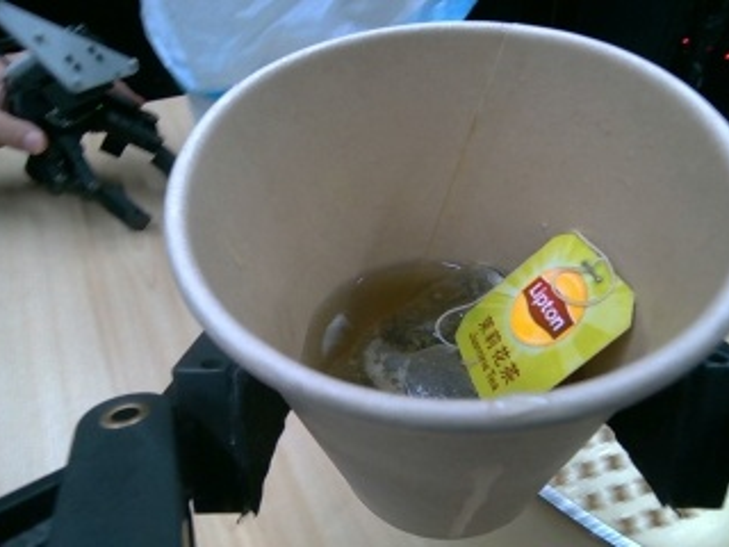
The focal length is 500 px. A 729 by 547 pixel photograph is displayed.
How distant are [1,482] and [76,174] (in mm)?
227

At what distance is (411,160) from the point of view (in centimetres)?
10.5

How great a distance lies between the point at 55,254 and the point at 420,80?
407mm

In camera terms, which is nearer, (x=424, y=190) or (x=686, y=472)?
(x=686, y=472)

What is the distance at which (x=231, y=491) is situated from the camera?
7.4 centimetres

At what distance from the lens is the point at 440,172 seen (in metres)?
0.11

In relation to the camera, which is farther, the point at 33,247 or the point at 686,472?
the point at 33,247

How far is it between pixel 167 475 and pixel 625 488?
273 millimetres

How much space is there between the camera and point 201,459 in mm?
72

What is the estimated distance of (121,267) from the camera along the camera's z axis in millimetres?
397

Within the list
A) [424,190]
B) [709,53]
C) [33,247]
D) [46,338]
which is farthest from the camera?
[709,53]

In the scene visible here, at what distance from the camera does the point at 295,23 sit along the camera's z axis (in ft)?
0.89

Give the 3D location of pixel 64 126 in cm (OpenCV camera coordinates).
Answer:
(-23.0, -11.3, 39.4)

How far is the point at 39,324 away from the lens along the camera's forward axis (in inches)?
14.00

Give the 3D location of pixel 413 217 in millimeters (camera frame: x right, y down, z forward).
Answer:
(12, -14, 120)

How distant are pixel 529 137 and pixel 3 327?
15.26 inches

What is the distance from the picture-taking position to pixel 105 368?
0.33 meters
